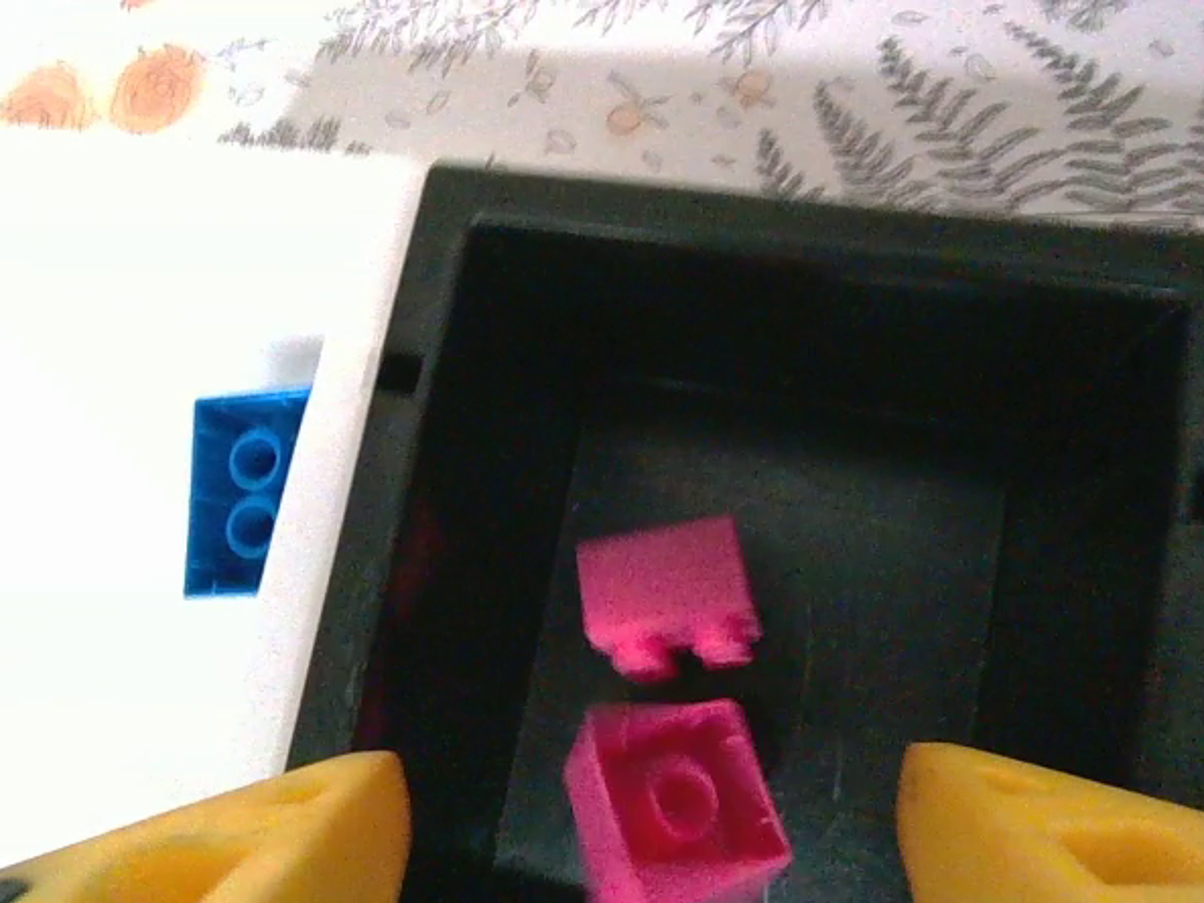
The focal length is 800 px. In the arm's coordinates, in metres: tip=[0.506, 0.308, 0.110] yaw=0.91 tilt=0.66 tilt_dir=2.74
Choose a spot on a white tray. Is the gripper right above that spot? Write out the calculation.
White tray: at (153, 305)
Spot straight below the gripper: (706, 739)
Offset right in the image ~ -0.157 m
Offset up in the image ~ 0.112 m
Image right, in the arm's axes = (cos(yaw), sin(yaw)) = (cos(0.91), sin(0.91)) = (0.614, 0.790)
Image up, in the arm's axes = (-sin(yaw), cos(yaw)) = (-0.790, 0.614)
Move = offset right * image right + offset up * image up = -0.157 * (0.614, 0.790) + 0.112 * (-0.790, 0.614) = (-0.185, -0.055) m
New position = tip + move = (0.506, 0.308) + (-0.185, -0.055) = (0.321, 0.253) m
Length of the move = sqrt((-0.185)**2 + (-0.055)**2) = 0.193 m
Lined up (within 0.02 m)? 0.193 >= 0.02, so no
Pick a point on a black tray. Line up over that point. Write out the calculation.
Black tray: at (800, 226)
Spot straight below the gripper: (706, 739)
Offset right in the image ~ 0.021 m
Offset up in the image ~ 0.074 m
Image right, in the arm's axes = (cos(yaw), sin(yaw)) = (cos(0.91), sin(0.91)) = (0.614, 0.790)
Image up, in the arm's axes = (-sin(yaw), cos(yaw)) = (-0.790, 0.614)
Move = offset right * image right + offset up * image up = 0.021 * (0.614, 0.790) + 0.074 * (-0.790, 0.614) = (-0.046, 0.062) m
New position = tip + move = (0.506, 0.308) + (-0.046, 0.062) = (0.460, 0.370) m
Length of the move = sqrt((-0.046)**2 + 0.062**2) = 0.077 m
Lined up before the move (within 0.02 m)? 0.077 >= 0.02, so no
